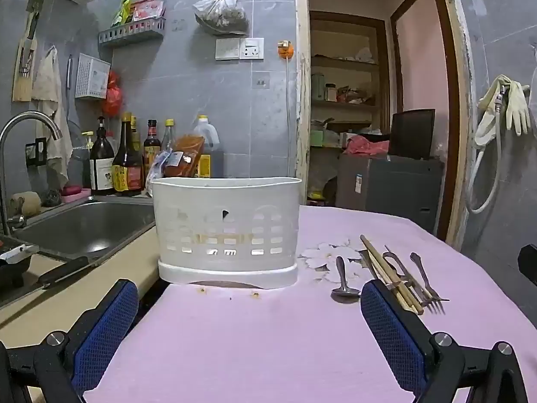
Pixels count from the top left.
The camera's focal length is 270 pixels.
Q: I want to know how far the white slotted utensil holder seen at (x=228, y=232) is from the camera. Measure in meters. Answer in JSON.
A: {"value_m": 0.301}
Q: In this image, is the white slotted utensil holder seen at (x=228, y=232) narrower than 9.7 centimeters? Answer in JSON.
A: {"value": false}
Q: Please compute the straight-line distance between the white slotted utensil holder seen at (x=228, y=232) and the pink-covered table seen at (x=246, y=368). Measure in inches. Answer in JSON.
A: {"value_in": 6.0}
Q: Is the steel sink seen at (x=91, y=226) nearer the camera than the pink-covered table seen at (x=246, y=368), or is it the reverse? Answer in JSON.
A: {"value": "pink-covered table"}
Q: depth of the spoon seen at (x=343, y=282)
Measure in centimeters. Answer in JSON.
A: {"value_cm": 31.1}
